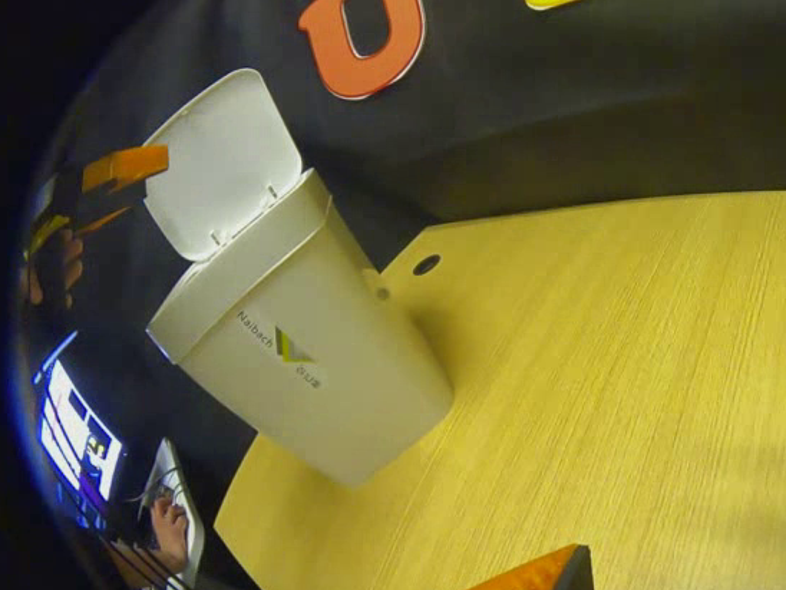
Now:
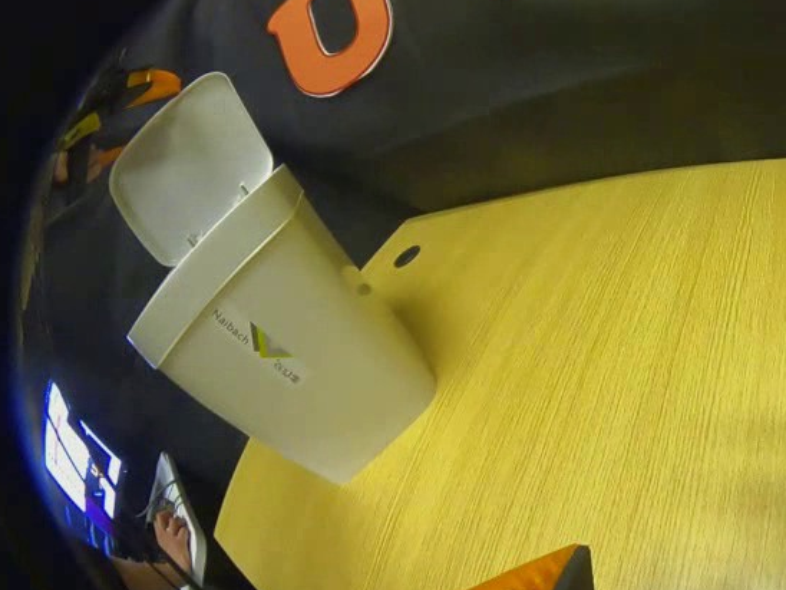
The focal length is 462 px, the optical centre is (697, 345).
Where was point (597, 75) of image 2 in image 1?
[626, 98]
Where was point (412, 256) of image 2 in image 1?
[432, 264]
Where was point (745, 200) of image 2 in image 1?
[764, 229]
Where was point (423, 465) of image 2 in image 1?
[438, 474]
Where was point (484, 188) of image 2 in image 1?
[507, 202]
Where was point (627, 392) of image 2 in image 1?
[643, 415]
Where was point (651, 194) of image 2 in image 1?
[673, 218]
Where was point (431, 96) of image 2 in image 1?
[459, 107]
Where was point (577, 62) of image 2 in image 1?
[607, 83]
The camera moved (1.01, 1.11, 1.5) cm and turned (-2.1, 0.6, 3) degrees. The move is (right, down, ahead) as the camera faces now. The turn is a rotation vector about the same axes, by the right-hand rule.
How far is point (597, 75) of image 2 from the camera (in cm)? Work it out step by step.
In image 1: (626, 98)
Lens distortion: too large to triangulate
Estimated depth ≈ 45.0 cm
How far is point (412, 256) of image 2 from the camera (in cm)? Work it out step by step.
In image 1: (432, 264)
Lens distortion: too large to triangulate
Estimated depth ≈ 61.7 cm
